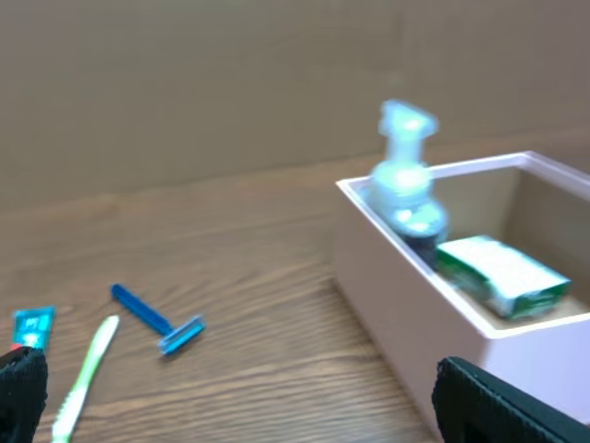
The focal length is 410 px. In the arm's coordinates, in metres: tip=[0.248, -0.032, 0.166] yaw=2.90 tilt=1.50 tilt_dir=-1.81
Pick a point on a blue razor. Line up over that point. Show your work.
Blue razor: pixel (177, 336)
Where the gripper would land: below the picture
Error right in the picture ~ -0.057 m
Error up in the picture ~ 0.174 m
Picture right, in the arm's axes = (cos(yaw), sin(yaw)) = (cos(2.90), sin(2.90)) = (-0.971, 0.239)
Picture up, in the arm's axes = (-sin(yaw), cos(yaw)) = (-0.239, -0.971)
Move = error right * picture right + error up * picture up = -0.057 * (-0.971, 0.239) + 0.174 * (-0.239, -0.971) = (0.014, -0.183) m
Goal = tip + move = (0.248, -0.032) + (0.014, -0.183) = (0.262, -0.215) m
Distance to move = sqrt(0.014**2 + (-0.183)**2) = 0.184 m
Lined up before the move (within 0.02 m)? 0.184 >= 0.02, so no
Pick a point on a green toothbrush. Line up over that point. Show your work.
Green toothbrush: pixel (74, 402)
Where the gripper would land: below the picture
Error right in the picture ~ -0.126 m
Error up in the picture ~ 0.123 m
Picture right, in the arm's axes = (cos(yaw), sin(yaw)) = (cos(2.90), sin(2.90)) = (-0.971, 0.239)
Picture up, in the arm's axes = (-sin(yaw), cos(yaw)) = (-0.239, -0.971)
Move = error right * picture right + error up * picture up = -0.126 * (-0.971, 0.239) + 0.123 * (-0.239, -0.971) = (0.093, -0.150) m
Goal = tip + move = (0.248, -0.032) + (0.093, -0.150) = (0.341, -0.182) m
Distance to move = sqrt(0.093**2 + (-0.150)**2) = 0.176 m
Lined up before the move (within 0.02 m)? 0.176 >= 0.02, so no
